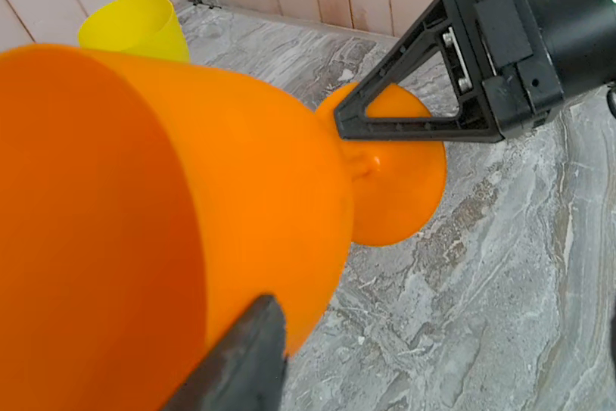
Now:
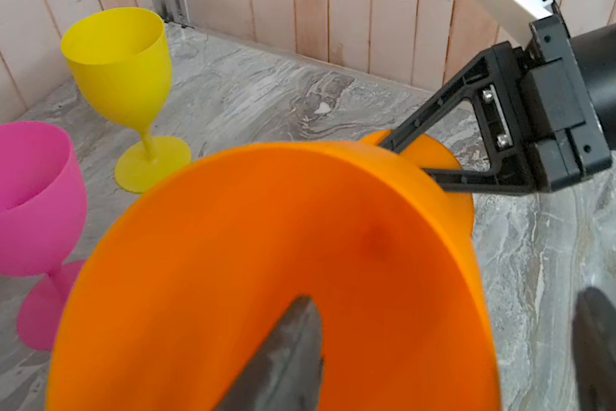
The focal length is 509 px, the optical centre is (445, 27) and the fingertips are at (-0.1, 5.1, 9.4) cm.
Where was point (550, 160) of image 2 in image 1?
[497, 98]
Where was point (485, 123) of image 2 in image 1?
[449, 68]
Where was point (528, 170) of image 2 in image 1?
[488, 113]
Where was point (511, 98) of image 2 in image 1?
[469, 39]
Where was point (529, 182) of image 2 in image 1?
[489, 125]
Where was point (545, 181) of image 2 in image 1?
[495, 121]
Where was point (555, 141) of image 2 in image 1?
[502, 77]
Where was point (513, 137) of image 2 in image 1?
[472, 79]
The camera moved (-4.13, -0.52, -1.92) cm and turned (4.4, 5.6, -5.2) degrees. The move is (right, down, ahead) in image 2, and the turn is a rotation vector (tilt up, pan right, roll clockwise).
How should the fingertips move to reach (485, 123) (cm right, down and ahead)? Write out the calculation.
In image 1: (449, 68)
Lens distortion: small
Corrected for the turn = (449, 68) rotated by (-4.4, -5.6, 5.2) degrees = (393, 106)
Disparity in x = 393 - 485 = -92 px
Pixels from centre = 393 - 445 = -52 px
Depth = (focal length * move right - pixels from centre * move ahead) / disparity = (509 * (-4.13) - (-52) * (-1.92)) / (-92) = (-2102.17 - 99.84) / (-92) = -2202.01 / (-92) = 23.9 cm
Right of the camera: about 1.9 cm
Down from the camera: about 4.2 cm
From the fingertips = (right, down, depth) - fingertips = (1.9, 4.2, 23.9) - (-0.1, 5.1, 9.4) = (2.0, -0.9, 14.5) cm
Between the fingers? no
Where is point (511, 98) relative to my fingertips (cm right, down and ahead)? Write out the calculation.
In image 1: (469, 39)
Lens distortion: small
Corrected for the turn = (469, 39) rotated by (-4.4, -5.6, 5.2) degrees = (416, 78)
Disparity in x = 416 - 511 = -95 px
Pixels from centre = 416 - 445 = -29 px
Depth = (focal length * move right - pixels from centre * move ahead) / disparity = (509 * (-4.13) - (-29) * (-1.92)) / (-95) = (-2102.17 - 55.68) / (-95) = -2157.85 / (-95) = 22.7 cm
Right of the camera: about 2.9 cm
Down from the camera: about 3.0 cm
From the fingertips = (right, down, depth) - fingertips = (2.9, 3.0, 22.7) - (-0.1, 5.1, 9.4) = (3.0, -2.1, 13.3) cm
Between the fingers? no
